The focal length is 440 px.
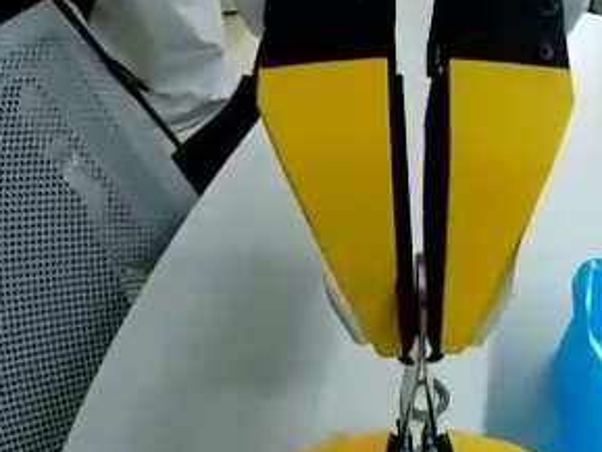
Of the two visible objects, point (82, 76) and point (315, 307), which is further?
point (82, 76)

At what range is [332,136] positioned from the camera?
0.064 metres

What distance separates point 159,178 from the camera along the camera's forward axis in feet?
0.871

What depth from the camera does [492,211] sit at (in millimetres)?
60

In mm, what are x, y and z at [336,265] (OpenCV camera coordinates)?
(5, 6, 65)

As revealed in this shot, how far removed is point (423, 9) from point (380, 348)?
536 millimetres

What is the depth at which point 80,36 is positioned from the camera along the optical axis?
0.717 feet

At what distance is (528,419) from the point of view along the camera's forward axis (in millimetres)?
144

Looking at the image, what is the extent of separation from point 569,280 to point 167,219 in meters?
0.235

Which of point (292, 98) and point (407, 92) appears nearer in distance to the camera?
point (292, 98)

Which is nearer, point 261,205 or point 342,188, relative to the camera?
point 342,188

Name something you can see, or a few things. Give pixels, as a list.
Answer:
- tweezers [421,405]

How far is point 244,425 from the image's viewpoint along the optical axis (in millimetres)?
167

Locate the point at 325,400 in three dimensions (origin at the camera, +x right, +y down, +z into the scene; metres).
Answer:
(0.007, 0.071, 0.169)

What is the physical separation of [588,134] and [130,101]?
0.317 metres

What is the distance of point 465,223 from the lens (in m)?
0.061

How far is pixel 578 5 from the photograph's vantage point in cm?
6.2

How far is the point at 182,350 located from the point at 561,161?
10.01 inches
